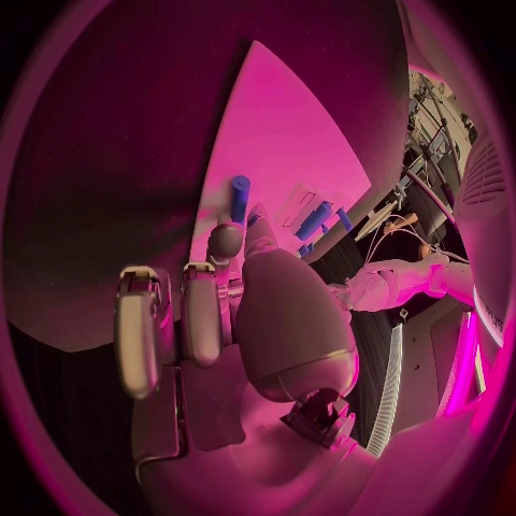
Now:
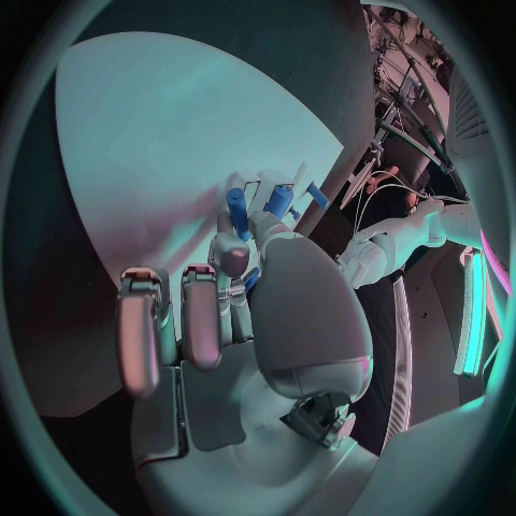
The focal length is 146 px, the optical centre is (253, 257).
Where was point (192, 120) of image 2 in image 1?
[295, 141]
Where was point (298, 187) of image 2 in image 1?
[333, 208]
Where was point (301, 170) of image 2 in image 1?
[337, 194]
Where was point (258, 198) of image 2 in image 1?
[309, 206]
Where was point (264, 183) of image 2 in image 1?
[316, 197]
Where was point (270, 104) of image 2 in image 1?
[334, 146]
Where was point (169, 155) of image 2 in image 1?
[276, 155]
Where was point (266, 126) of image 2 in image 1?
[327, 158]
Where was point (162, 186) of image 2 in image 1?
[264, 172]
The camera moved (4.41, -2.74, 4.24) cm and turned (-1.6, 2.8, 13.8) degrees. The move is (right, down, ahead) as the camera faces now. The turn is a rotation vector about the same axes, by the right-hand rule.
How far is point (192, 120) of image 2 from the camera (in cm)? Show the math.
In image 1: (295, 141)
Lens distortion: too large to triangulate
Depth ~ 6.3 cm
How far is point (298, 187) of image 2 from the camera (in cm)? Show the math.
In image 1: (333, 208)
Lens distortion: too large to triangulate
Depth ~ 21.1 cm
